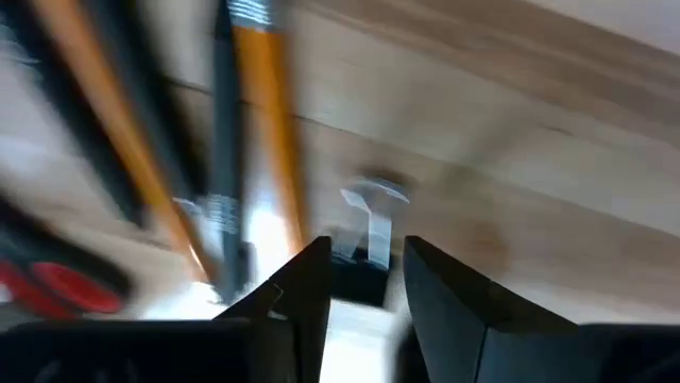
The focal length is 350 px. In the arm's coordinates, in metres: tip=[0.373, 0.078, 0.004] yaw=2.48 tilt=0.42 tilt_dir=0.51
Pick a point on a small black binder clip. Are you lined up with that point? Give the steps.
Small black binder clip: at (361, 261)
Going straight down, the gripper lands at: (379, 214)
Gap right in the picture ≈ -0.005 m
Gap up in the picture ≈ -0.024 m
Picture right, in the arm's axes = (cos(yaw), sin(yaw)) = (cos(2.48), sin(2.48)) = (-0.789, 0.614)
Picture up, in the arm's axes = (-sin(yaw), cos(yaw)) = (-0.614, -0.789)
Move = gap right * picture right + gap up * picture up = -0.005 * (-0.789, 0.614) + (-0.024) * (-0.614, -0.789) = (0.019, 0.016) m
Goal = tip + move = (0.373, 0.078) + (0.019, 0.016) = (0.392, 0.094) m
Distance to move = sqrt(0.019^2 + 0.016^2) = 0.025 m
Lined up (within 0.02 m)? 0.025 >= 0.02, so no
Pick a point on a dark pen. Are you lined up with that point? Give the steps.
Dark pen: at (224, 128)
Going straight down, the gripper lands at: (379, 214)
Gap right in the picture ≈ -0.049 m
Gap up in the picture ≈ 0.033 m
Picture right, in the arm's axes = (cos(yaw), sin(yaw)) = (cos(2.48), sin(2.48)) = (-0.789, 0.614)
Picture up, in the arm's axes = (-sin(yaw), cos(yaw)) = (-0.614, -0.789)
Move = gap right * picture right + gap up * picture up = -0.049 * (-0.789, 0.614) + 0.033 * (-0.614, -0.789) = (0.018, -0.056) m
Goal = tip + move = (0.373, 0.078) + (0.018, -0.056) = (0.391, 0.022) m
Distance to move = sqrt(0.018^2 + (-0.056)^2) = 0.059 m
Lined up (within 0.02 m)? 0.059 >= 0.02, so no
